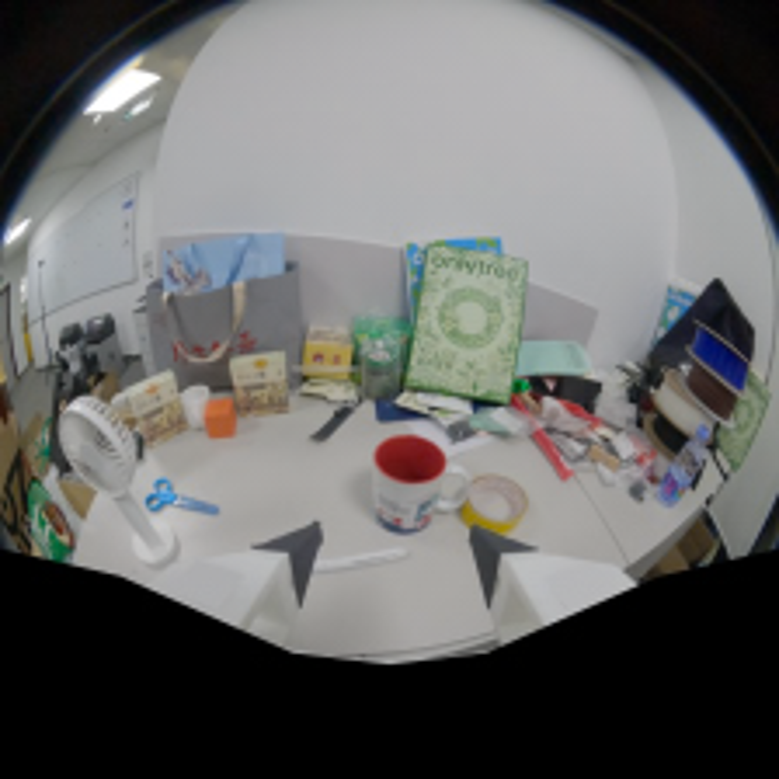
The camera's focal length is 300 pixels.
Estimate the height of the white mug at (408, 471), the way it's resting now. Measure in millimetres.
97 millimeters
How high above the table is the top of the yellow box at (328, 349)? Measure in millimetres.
108 millimeters
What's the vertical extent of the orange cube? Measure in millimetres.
51 millimeters
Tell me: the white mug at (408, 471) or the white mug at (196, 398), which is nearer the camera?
the white mug at (408, 471)
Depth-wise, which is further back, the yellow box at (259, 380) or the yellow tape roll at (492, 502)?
the yellow box
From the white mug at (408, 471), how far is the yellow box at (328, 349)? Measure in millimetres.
302 millimeters
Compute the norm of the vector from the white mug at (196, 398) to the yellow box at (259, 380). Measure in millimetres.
147 millimeters
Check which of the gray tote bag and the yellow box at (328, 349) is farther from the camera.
the yellow box
